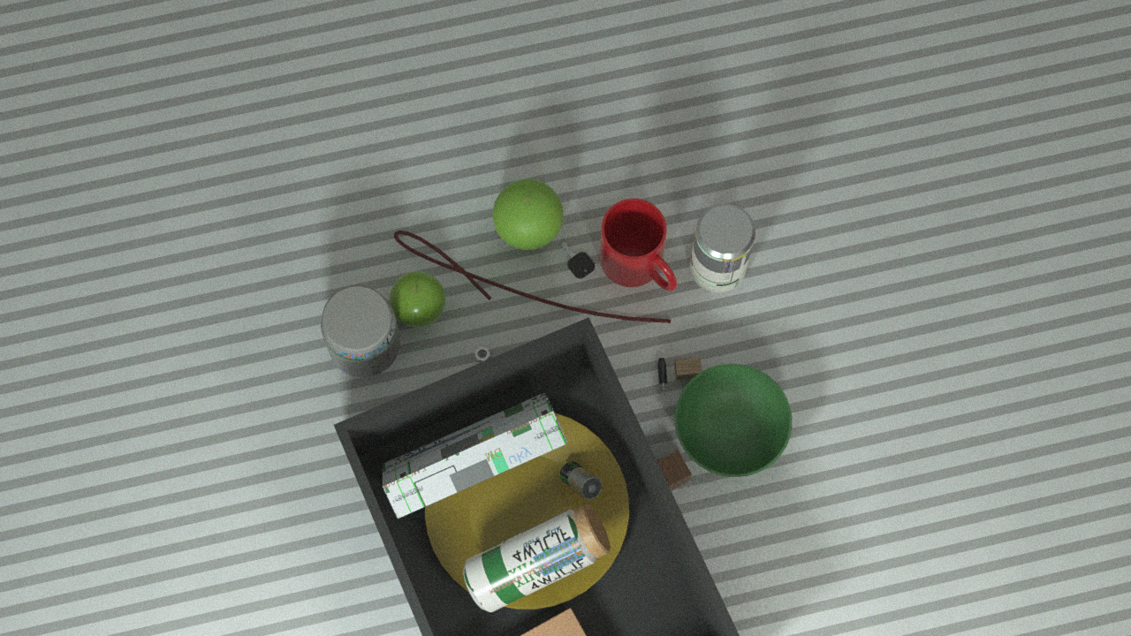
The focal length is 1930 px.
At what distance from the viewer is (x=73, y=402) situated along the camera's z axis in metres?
2.20

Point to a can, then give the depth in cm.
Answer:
(722, 247), 213.0 cm

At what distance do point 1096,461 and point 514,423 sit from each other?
2.178 ft

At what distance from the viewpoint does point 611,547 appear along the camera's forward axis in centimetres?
212.6

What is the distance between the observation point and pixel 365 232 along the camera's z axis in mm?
2266

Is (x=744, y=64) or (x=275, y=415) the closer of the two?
(x=275, y=415)

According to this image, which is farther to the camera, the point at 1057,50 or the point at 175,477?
the point at 1057,50

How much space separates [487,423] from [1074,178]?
0.76 meters

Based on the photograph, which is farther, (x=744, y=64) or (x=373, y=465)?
(x=744, y=64)

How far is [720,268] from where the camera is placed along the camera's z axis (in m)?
2.16

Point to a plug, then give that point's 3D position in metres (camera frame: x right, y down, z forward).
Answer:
(662,374), at (0.110, 0.064, 2.201)

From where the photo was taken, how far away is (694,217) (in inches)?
89.48

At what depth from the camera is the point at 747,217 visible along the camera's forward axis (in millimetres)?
2142

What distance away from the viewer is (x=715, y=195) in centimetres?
228.2

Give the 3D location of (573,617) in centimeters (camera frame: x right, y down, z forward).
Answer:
(0.9, 32.1, 207.5)

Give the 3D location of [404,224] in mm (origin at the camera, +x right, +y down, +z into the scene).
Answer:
(-190, -110, 2269)

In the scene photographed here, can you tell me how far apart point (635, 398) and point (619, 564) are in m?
0.19

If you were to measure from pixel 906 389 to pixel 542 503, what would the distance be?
1.433 feet

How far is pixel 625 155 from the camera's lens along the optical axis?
7.540 feet
